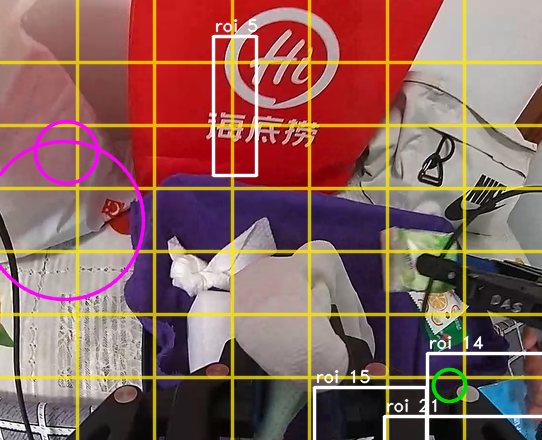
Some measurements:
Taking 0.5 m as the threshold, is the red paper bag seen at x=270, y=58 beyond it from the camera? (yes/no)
No.
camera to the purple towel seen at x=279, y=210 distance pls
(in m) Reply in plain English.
The camera is 0.287 m from the purple towel seen at x=279, y=210.
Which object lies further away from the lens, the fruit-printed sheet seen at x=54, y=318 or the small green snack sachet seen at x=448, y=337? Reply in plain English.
The small green snack sachet is further.
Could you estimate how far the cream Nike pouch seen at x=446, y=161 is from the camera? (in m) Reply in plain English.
It's roughly 0.308 m from the lens.
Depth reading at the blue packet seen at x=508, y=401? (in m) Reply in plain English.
Estimated at 0.164 m.
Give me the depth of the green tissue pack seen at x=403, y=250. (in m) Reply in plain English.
The green tissue pack seen at x=403, y=250 sits about 0.224 m away.
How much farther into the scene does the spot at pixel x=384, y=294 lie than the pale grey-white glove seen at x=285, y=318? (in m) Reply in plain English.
Something like 0.209 m.
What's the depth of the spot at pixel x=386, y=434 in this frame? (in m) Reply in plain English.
The camera is 0.049 m from the spot at pixel x=386, y=434.
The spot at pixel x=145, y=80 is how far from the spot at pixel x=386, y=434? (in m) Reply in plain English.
Estimated: 0.239 m.
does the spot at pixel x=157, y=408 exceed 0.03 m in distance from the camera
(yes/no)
Yes.
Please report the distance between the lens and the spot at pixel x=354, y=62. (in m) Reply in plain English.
0.207 m.
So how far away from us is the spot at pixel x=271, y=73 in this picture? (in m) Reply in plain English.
It's 0.206 m away.
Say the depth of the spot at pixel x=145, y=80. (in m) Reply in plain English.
Maybe 0.192 m.
